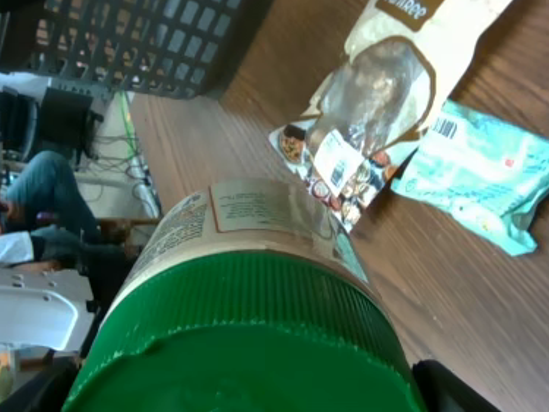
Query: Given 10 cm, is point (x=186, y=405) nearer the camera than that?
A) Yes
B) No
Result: A)
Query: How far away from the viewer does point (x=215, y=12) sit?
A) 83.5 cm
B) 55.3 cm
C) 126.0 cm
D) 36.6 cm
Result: B)
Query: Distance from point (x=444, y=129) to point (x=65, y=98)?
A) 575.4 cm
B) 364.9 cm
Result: B)
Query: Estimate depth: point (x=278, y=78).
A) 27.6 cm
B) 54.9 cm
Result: B)
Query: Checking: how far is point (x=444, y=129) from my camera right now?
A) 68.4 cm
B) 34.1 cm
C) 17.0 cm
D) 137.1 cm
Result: B)
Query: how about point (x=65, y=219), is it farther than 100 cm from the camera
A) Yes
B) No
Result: A)
